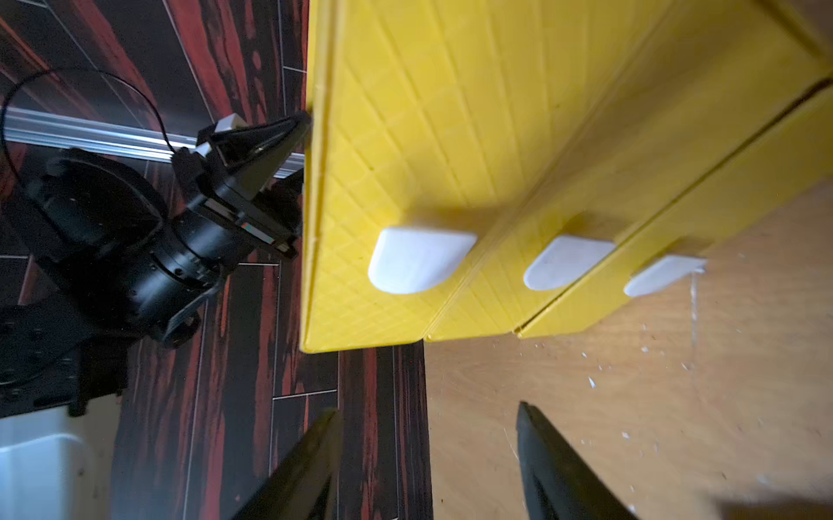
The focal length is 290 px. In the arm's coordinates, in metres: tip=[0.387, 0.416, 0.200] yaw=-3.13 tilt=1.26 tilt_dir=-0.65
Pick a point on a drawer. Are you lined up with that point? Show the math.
Drawer: at (744, 181)
Going straight down, the gripper lands at: (731, 376)
Gap right in the image ≈ 0.037 m
Gap up in the image ≈ 0.086 m
Image right, in the arm's axes = (cos(yaw), sin(yaw)) = (cos(-3.13), sin(-3.13)) = (-1.000, -0.012)
Image up, in the arm's axes = (-sin(yaw), cos(yaw)) = (0.012, -1.000)
Move = gap right · image right + gap up · image up = 0.037 · (-1.000, -0.012) + 0.086 · (0.012, -1.000) = (-0.036, -0.086) m
Target = tip + move = (0.387, 0.416) + (-0.036, -0.086) = (0.351, 0.330) m
Distance to move = √((-0.036)² + (-0.086)²) = 0.093 m
Lined up (within 0.02 m)? 0.093 ≥ 0.02, so no
